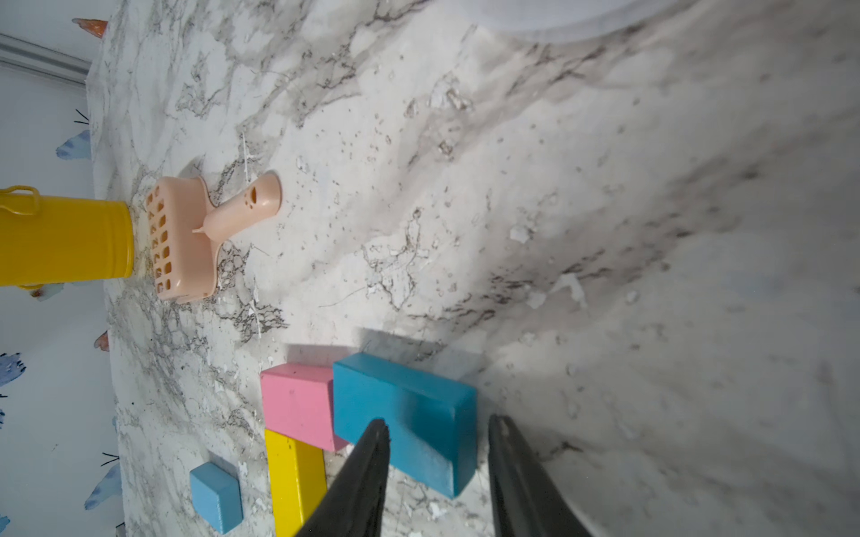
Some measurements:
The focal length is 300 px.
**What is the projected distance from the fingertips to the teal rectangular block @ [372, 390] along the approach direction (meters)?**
0.018m

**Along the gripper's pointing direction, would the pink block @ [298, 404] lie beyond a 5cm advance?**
no

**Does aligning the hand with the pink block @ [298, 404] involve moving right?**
no

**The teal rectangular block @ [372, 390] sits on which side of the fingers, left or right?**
left

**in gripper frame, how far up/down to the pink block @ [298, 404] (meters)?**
down: 0.030m

